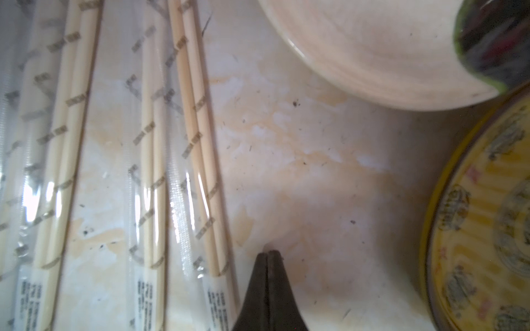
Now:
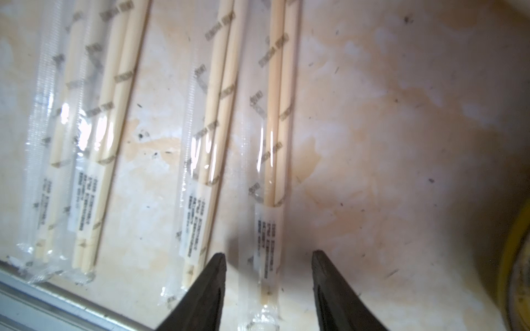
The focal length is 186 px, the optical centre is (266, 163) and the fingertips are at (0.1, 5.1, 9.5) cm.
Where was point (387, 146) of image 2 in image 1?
[308, 200]
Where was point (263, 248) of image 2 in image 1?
[217, 318]
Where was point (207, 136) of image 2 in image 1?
[146, 223]
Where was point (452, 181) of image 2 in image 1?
[370, 219]
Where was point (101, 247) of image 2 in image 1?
out of view
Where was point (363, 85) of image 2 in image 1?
[275, 156]
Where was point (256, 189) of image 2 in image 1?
[200, 262]
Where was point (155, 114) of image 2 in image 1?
[97, 210]
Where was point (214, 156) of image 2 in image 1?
[155, 240]
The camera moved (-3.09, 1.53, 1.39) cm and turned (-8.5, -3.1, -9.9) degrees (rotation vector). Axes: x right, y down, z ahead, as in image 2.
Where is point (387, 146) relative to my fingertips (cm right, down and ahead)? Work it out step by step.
In image 1: (308, 200)
Lens distortion: small
Corrected for the turn = (308, 200) rotated by (8.5, 3.1, 9.9) degrees = (313, 180)
Shift in x = 313 - 387 = -74 px
Pixels from centre = 313 - 266 = 47 px
Depth = (focal length * move right - pixels from centre * move ahead) / shift = (186 * (-3.09) - 47 * 1.39) / (-74) = (-574.74 - 65.33) / (-74) = -640.07 / (-74) = 8.6 cm
Right of the camera = (x - centre x) * depth / focal length = (387 - 266) * 8.6 / 186 = 5.6 cm
Down from the camera = (y - centre y) * depth / focal length = (146 - 163) * 8.6 / 186 = -0.8 cm
Offset = (right, down, depth) - fingertips = (5.6, -0.8, 8.6) - (0.1, 5.1, 9.5) = (5.5, -5.9, -0.9) cm
Is that point where the fingertips would close? no
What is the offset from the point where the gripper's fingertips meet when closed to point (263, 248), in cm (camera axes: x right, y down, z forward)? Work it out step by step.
In image 1: (217, 318)
Lens distortion: small
Corrected for the turn = (217, 318) rotated by (8.5, 3.1, 9.9) degrees = (211, 266)
Shift in x = 211 - 263 = -52 px
Pixels from centre = 211 - 266 = -55 px
Depth = (focal length * move right - pixels from centre * move ahead) / shift = (186 * (-3.09) - (-55) * 1.39) / (-52) = (-574.74 - (-76.45)) / (-52) = -498.29 / (-52) = 9.6 cm
Right of the camera ~ -0.2 cm
Down from the camera ~ 4.1 cm
Offset = (right, down, depth) - fingertips = (-0.2, 4.1, 9.6) - (0.1, 5.1, 9.5) = (-0.3, -1.0, 0.1) cm
Is that point where the fingertips would close? yes
